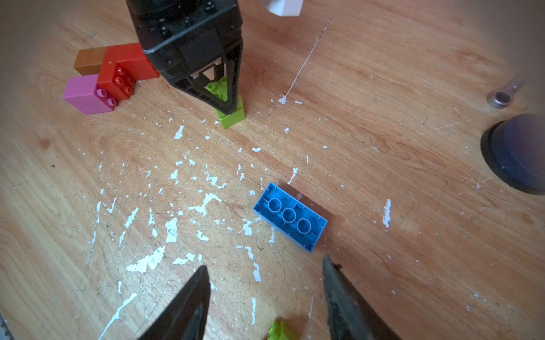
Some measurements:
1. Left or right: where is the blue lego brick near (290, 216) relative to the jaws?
Confirmed: right.
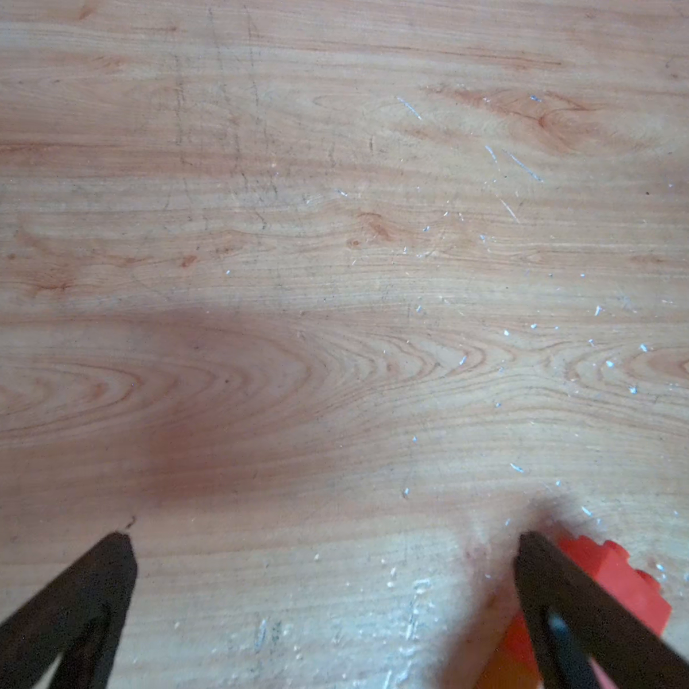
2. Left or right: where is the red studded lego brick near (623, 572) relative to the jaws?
Confirmed: right.
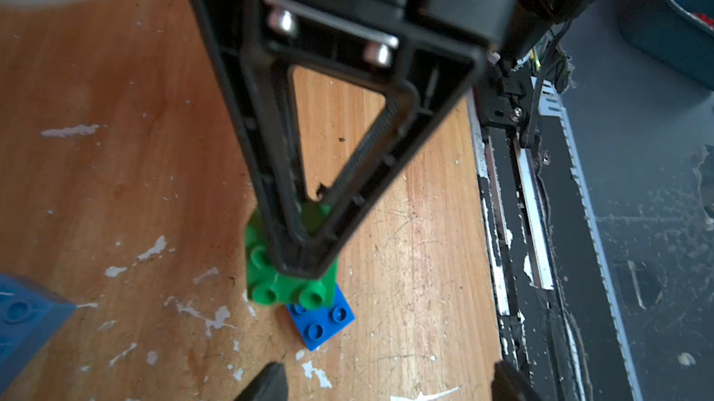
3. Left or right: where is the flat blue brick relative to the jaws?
Confirmed: left.
